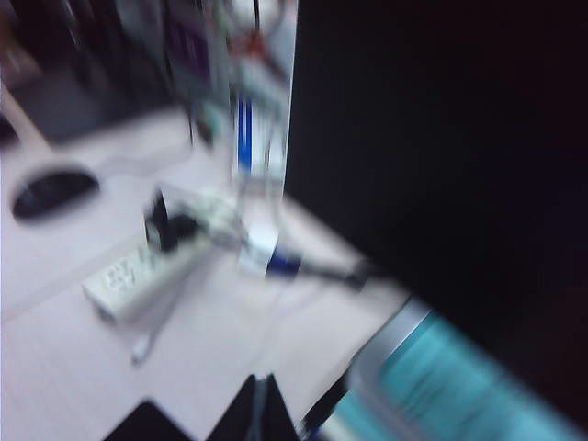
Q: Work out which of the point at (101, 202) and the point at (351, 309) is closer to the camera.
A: point at (351, 309)
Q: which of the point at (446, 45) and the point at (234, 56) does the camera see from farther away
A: point at (234, 56)
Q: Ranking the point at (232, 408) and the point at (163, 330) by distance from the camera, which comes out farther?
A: point at (163, 330)
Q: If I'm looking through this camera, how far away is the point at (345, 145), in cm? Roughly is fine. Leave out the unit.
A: 27
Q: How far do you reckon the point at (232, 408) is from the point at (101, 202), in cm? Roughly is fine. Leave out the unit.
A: 59
